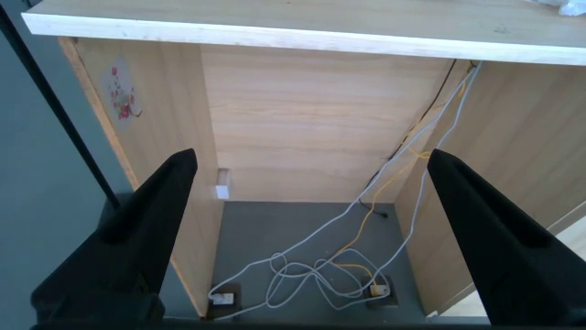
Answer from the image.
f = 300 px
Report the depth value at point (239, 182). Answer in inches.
about 47.8 inches

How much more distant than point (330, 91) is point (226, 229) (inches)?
about 11.9 inches

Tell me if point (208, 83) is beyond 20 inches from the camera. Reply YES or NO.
YES

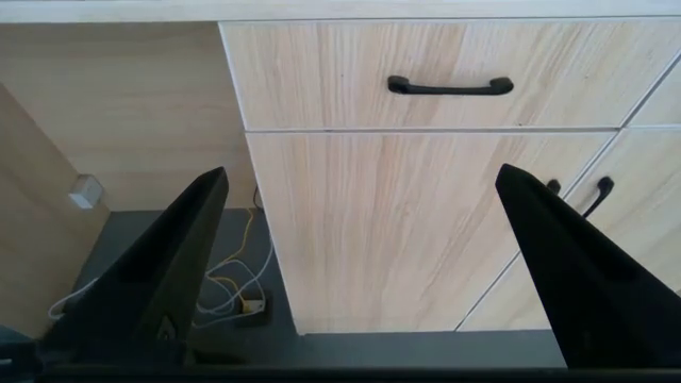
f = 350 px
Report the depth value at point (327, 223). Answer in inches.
about 22.4 inches

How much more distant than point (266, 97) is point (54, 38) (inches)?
about 18.8 inches

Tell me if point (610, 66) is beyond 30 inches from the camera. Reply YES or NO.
NO

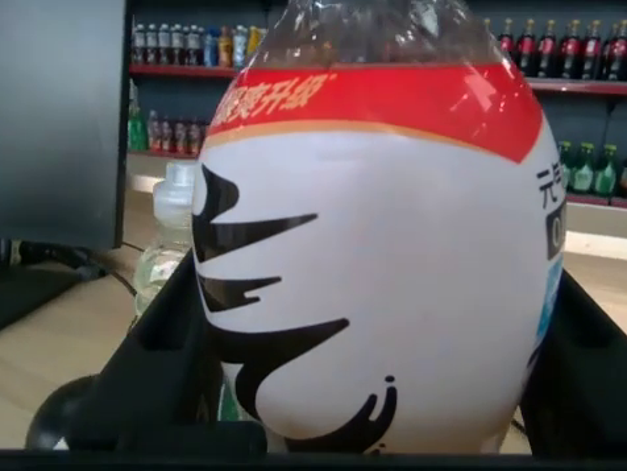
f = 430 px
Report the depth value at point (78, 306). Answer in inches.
about 23.0 inches

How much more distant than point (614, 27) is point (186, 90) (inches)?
about 19.2 inches

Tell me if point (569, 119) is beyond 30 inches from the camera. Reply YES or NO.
YES

